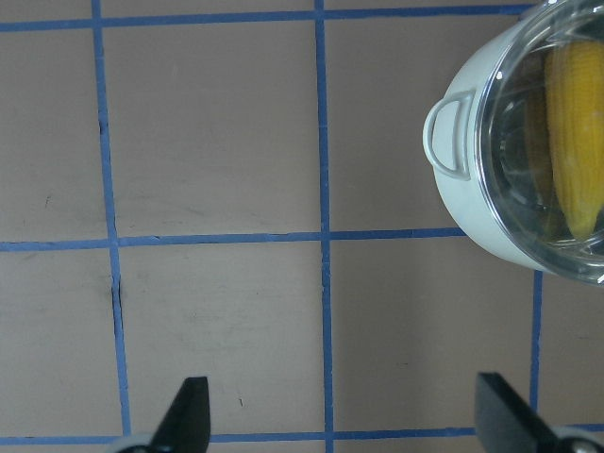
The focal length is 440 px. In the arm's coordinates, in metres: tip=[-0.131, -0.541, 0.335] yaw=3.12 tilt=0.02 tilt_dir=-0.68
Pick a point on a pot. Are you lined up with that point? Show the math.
Pot: pixel (462, 189)
Spot straight below the gripper: (320, 251)
Offset right in the image ~ 0.128 m
Offset up in the image ~ 0.070 m
Image right, in the arm's axes = (cos(yaw), sin(yaw)) = (cos(3.12), sin(3.12)) = (-1.000, 0.022)
Image up, in the arm's axes = (-sin(yaw), cos(yaw)) = (-0.022, -1.000)
Move = offset right * image right + offset up * image up = 0.128 * (-1.000, 0.022) + 0.070 * (-0.022, -1.000) = (-0.130, -0.067) m
Target = tip + move = (-0.131, -0.541) + (-0.130, -0.067) = (-0.261, -0.608) m
Distance to move = sqrt((-0.130)**2 + (-0.067)**2) = 0.146 m
Lined up (within 0.02 m)? 0.146 >= 0.02, so no
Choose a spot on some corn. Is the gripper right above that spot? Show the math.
Corn: pixel (578, 142)
Spot straight below the gripper: (320, 251)
Offset right in the image ~ 0.232 m
Offset up in the image ~ 0.111 m
Image right, in the arm's axes = (cos(yaw), sin(yaw)) = (cos(3.12), sin(3.12)) = (-1.000, 0.022)
Image up, in the arm's axes = (-sin(yaw), cos(yaw)) = (-0.022, -1.000)
Move = offset right * image right + offset up * image up = 0.232 * (-1.000, 0.022) + 0.111 * (-0.022, -1.000) = (-0.234, -0.106) m
Target = tip + move = (-0.131, -0.541) + (-0.234, -0.106) = (-0.365, -0.647) m
Distance to move = sqrt((-0.234)**2 + (-0.106)**2) = 0.257 m
Lined up (within 0.02 m)? 0.257 >= 0.02, so no
